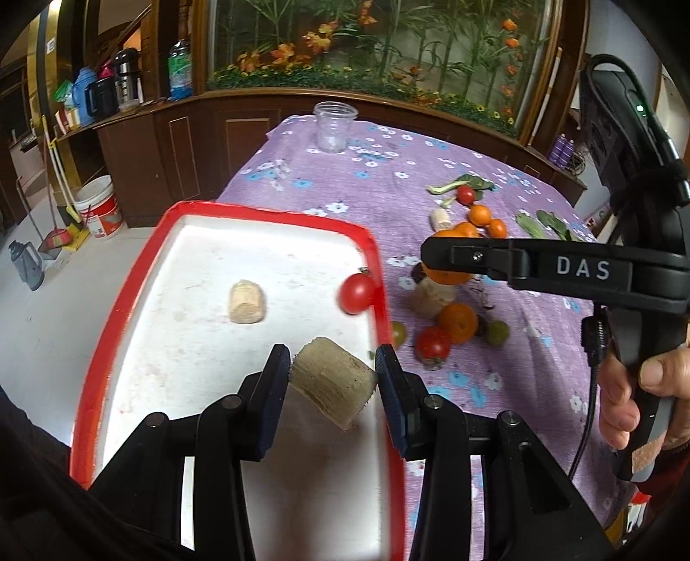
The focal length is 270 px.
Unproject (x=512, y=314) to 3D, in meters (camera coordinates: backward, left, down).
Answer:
(-0.247, -0.202, 0.036)

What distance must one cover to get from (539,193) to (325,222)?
2.195ft

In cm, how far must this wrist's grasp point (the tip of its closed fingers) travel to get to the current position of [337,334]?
7.8

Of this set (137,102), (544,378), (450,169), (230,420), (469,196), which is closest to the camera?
(230,420)

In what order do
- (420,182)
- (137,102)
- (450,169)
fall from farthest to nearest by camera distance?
1. (137,102)
2. (450,169)
3. (420,182)

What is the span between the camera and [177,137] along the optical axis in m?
1.022

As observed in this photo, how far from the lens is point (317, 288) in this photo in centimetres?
23.3

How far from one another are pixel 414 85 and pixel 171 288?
1.398m

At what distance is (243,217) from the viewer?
0.248m

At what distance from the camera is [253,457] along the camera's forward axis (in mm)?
63

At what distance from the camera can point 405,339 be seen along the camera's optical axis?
205mm

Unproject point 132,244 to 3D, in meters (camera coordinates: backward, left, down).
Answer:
(-1.247, 1.193, -0.232)

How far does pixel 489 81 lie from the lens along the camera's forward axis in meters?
0.948

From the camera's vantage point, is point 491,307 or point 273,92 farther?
point 273,92

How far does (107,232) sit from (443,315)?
6.121 feet

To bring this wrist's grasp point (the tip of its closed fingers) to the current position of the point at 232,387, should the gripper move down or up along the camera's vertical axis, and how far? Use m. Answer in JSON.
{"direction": "down", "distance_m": 0.037}

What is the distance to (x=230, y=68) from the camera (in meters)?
0.915

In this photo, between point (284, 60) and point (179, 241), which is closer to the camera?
point (179, 241)

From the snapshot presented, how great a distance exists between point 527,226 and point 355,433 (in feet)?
1.467

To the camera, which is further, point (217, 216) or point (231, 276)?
point (217, 216)

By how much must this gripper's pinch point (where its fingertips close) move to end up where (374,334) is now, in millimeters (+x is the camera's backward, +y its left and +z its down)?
(-75, -34, 6)

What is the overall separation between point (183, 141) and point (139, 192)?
0.410 m

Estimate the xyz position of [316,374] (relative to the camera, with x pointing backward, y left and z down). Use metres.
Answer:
(-0.108, 0.007, 0.039)

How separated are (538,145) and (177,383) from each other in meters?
1.995

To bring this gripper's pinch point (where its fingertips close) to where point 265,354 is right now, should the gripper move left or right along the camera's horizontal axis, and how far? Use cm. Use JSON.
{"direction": "left", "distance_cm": 4.8}

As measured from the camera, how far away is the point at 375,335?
0.667 ft

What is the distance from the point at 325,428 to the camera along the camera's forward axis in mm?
159
